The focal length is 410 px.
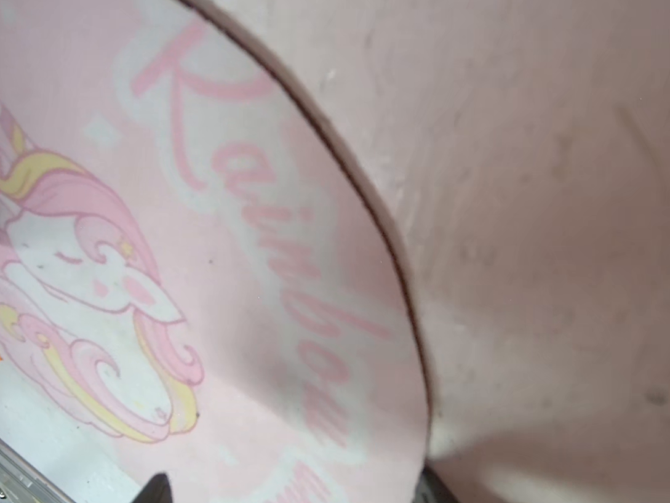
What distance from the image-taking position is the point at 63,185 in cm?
10.1

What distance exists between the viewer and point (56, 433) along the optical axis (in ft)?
0.66

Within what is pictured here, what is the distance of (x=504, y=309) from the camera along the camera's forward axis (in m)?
0.07

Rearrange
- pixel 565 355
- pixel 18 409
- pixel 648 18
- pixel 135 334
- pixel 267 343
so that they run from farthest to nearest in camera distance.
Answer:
pixel 18 409 → pixel 135 334 → pixel 267 343 → pixel 565 355 → pixel 648 18

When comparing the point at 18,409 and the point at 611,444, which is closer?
the point at 611,444

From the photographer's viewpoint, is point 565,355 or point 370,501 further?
point 370,501

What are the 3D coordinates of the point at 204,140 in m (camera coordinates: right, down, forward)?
(-0.025, -0.020, 0.078)

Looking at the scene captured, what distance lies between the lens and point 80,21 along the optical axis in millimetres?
79

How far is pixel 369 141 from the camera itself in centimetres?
7.0

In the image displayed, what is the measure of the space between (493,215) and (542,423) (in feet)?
0.13

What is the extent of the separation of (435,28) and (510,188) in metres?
0.02

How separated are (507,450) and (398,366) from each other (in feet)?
0.09

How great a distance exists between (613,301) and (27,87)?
0.405 ft

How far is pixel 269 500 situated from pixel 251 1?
0.13m

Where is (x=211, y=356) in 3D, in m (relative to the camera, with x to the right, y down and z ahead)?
(-0.035, 0.027, 0.112)

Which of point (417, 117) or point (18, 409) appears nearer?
point (417, 117)

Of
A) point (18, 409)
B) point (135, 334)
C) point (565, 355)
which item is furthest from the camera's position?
point (18, 409)

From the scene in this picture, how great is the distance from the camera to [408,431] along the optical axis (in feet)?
0.31

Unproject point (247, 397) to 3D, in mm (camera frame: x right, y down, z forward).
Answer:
(-25, 39, 114)

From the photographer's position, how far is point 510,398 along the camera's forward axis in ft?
0.27

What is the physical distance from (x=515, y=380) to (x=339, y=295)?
3.6 centimetres

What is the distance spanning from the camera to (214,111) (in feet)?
0.25

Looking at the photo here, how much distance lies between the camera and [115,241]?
103mm
